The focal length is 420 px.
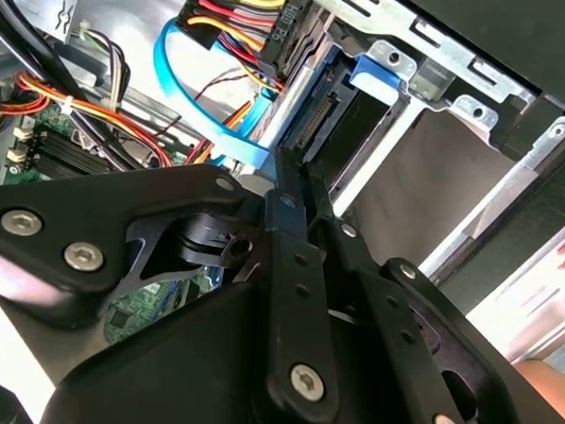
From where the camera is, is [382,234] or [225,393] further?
[382,234]

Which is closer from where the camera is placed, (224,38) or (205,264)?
(205,264)

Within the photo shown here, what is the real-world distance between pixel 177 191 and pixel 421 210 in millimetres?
166

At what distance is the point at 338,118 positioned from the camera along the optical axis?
15.5 cm

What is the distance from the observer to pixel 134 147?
293 mm

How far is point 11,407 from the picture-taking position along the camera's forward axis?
1.036 feet

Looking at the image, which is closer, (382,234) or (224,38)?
(224,38)

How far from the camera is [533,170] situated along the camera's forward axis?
14.7 centimetres

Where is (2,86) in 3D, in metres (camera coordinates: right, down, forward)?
(-0.185, -0.083, 0.265)

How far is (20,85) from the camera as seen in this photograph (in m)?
0.216

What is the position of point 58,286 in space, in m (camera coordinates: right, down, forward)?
(-0.035, 0.012, 0.065)

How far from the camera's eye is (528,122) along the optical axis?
0.138 meters

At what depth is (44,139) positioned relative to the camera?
0.980ft

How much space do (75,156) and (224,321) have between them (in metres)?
0.276

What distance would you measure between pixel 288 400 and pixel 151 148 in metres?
0.200

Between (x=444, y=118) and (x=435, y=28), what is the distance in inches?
5.40

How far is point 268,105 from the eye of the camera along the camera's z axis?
207 mm
